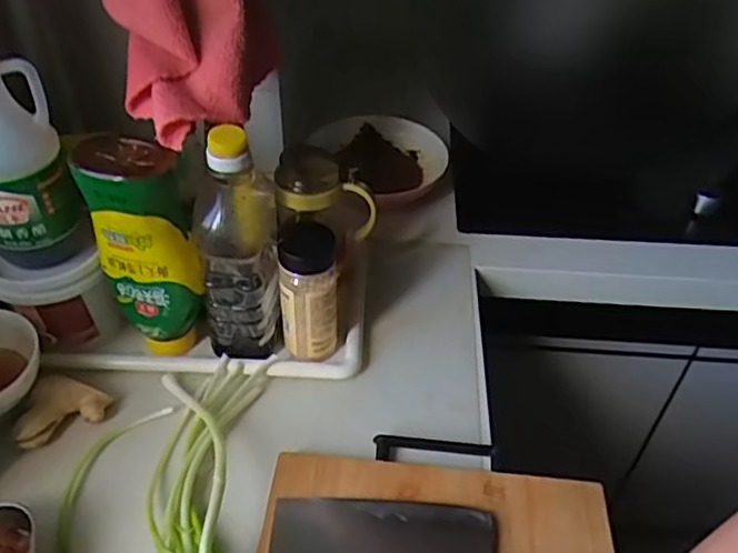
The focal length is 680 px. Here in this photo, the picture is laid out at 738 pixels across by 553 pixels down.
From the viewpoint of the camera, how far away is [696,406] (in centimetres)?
115.4

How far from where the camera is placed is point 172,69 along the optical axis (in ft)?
2.119

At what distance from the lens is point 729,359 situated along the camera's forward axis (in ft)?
3.442

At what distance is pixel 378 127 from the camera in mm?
1032

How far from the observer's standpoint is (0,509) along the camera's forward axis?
56.2cm

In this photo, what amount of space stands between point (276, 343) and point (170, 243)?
0.178 m

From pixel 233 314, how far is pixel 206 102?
0.684 feet

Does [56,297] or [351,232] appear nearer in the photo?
[56,297]

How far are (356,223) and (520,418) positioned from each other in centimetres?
57.8

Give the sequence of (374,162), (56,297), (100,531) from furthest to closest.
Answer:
(374,162)
(56,297)
(100,531)

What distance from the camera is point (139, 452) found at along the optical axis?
2.125 feet

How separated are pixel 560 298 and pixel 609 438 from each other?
0.461 metres

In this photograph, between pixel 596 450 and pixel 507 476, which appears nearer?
pixel 507 476

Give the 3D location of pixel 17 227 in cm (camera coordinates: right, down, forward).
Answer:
(-32.3, -4.5, 62.1)

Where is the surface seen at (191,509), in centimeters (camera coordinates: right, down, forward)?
(-15.3, 20.0, 58.2)

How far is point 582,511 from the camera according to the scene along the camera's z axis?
23.76 inches

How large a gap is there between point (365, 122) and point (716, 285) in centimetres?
54.4

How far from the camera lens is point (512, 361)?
1083 mm

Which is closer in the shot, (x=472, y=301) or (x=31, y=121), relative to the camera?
(x=31, y=121)

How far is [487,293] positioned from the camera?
0.911m

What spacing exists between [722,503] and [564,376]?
1.786 feet

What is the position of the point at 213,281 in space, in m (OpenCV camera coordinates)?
(-0.151, 0.005, 0.657)

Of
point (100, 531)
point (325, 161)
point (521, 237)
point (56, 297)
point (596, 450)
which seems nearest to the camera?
point (100, 531)
